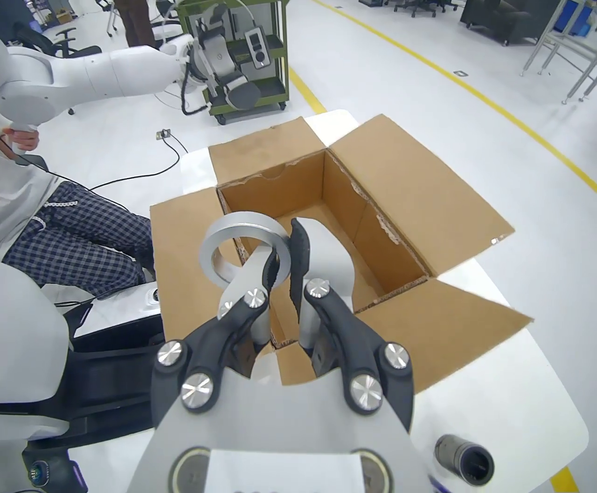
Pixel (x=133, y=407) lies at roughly sixty-two centimetres from the camera.
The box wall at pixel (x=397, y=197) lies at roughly thirty-five centimetres from the camera.
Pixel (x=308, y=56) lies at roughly two hundred thirty-six centimetres from the camera.
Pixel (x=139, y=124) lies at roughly one hundred seventy-three centimetres from the camera.
